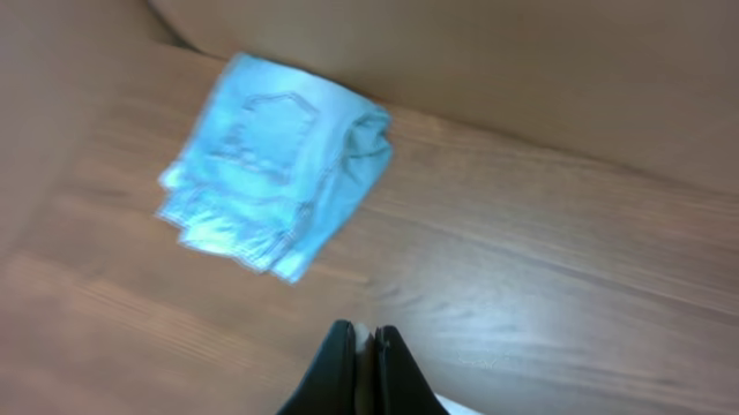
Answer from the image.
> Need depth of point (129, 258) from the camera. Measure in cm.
~49.6 centimetres
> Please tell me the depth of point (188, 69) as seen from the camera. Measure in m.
~0.599 metres
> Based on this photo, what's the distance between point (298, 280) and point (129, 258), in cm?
~23.1 centimetres
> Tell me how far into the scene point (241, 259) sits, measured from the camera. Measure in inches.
~19.3 inches
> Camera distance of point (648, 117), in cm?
~40.3 centimetres
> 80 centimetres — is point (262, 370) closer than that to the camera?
yes
